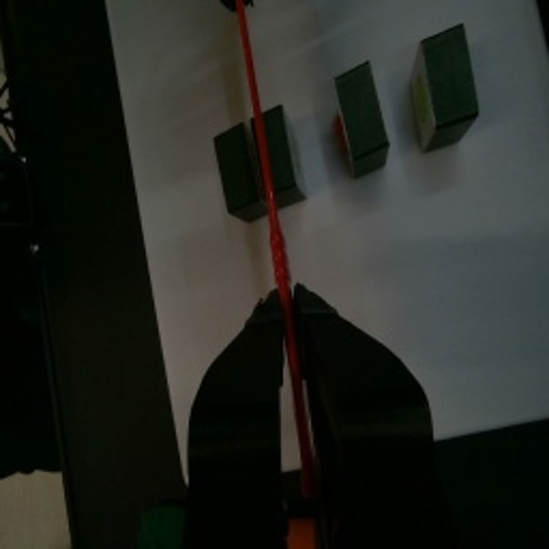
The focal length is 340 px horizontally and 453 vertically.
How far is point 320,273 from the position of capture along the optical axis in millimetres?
222

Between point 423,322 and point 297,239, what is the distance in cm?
9.0

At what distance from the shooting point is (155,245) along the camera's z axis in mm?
247

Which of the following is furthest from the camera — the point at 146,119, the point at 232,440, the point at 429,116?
the point at 146,119

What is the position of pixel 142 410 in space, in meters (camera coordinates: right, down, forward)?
(-0.101, 0.076, 0.251)

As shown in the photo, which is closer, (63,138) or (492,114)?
(492,114)

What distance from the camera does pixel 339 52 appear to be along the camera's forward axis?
218 millimetres

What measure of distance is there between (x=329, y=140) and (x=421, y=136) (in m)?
0.057

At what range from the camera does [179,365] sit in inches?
9.63

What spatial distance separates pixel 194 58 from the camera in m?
0.238

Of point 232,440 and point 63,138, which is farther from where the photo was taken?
point 63,138

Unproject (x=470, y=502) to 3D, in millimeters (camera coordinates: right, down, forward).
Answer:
(121, 106, 207)

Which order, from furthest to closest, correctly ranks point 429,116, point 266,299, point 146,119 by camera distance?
point 146,119 → point 429,116 → point 266,299

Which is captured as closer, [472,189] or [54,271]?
[472,189]

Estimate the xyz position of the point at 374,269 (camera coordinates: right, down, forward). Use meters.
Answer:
(0.063, -0.003, 0.215)

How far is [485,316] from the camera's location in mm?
202

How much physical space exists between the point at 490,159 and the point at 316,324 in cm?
16.3

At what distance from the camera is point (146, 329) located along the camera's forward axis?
0.249m

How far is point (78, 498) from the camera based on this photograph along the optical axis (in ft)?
0.870

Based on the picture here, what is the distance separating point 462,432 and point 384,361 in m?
0.161

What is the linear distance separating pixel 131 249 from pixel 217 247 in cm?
6.9

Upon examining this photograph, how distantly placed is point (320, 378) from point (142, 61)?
238mm

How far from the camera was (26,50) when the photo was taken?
0.876 ft
